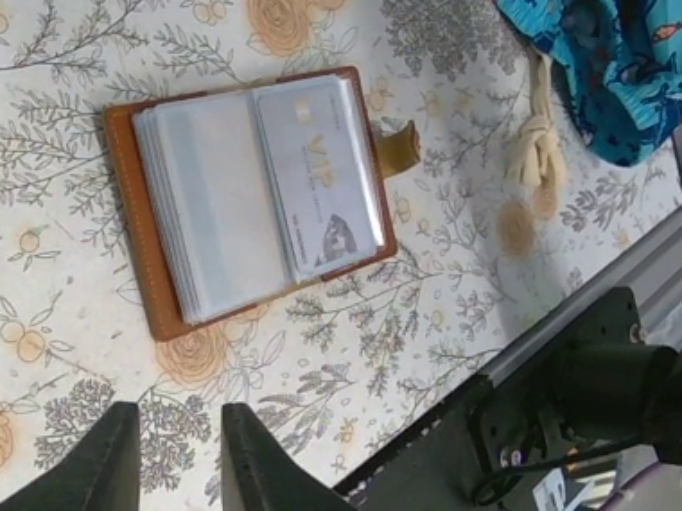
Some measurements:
1. what is distance of point column 548, row 77 to the camera
Use mm.
about 547 mm
2. Where along the depth axis is point column 480, row 302, counting from the camera in mm?
about 499 mm
3. What's the camera depth reading for point column 253, row 18 in mm?
about 386 mm
4. Quick check: how far is point column 253, row 18 from point column 480, row 302 in mm?
about 224 mm
5. Depth estimate for point column 349, row 235, please. Use mm.
about 407 mm
6. What depth would a depth sensor at the camera report for point column 648, row 382 in mm?
about 489 mm
7. Quick one: depth of point column 408, row 504 in mm?
about 439 mm
8. How far does the camera sit from point column 334, row 214 in mm?
about 400 mm
